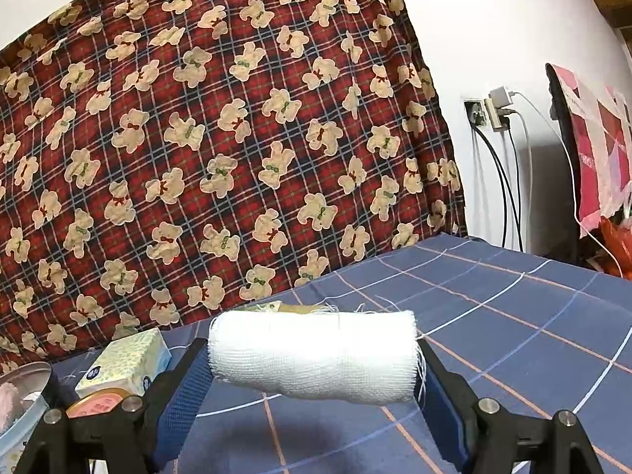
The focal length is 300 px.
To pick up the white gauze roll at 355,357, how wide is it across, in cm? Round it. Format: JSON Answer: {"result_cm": 3}
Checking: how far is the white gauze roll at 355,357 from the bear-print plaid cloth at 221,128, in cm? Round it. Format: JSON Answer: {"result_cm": 49}
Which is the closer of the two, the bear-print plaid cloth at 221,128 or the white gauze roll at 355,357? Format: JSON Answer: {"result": "white gauze roll"}
